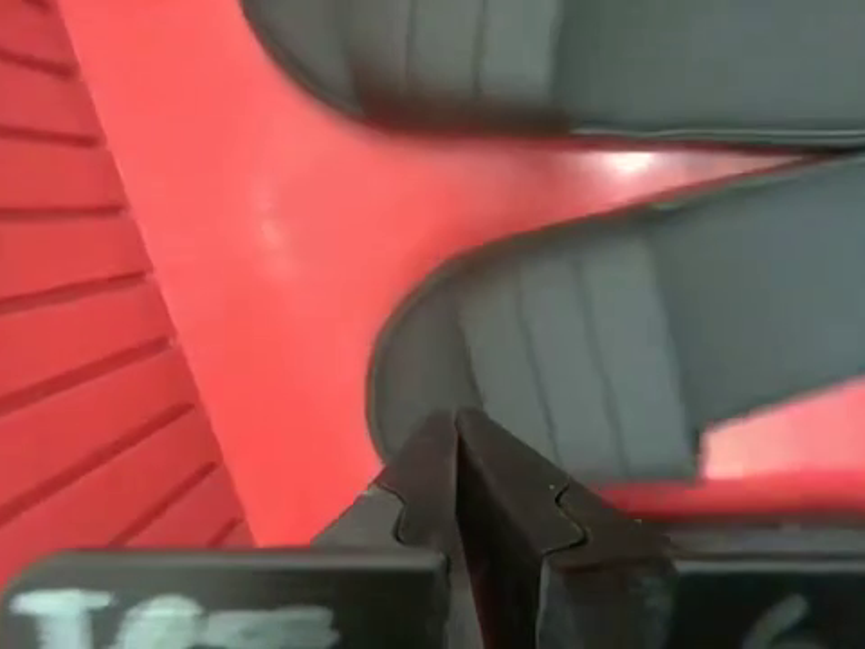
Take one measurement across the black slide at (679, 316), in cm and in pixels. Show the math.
Actual span ≈ 8.4 cm
Endpoints: (651, 204), (707, 426)
Span in pixels = √((707 − 651)² + (426 − 204)²) = 229 px
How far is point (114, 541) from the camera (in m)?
0.219
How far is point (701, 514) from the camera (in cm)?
25.0
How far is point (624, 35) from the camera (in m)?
0.194
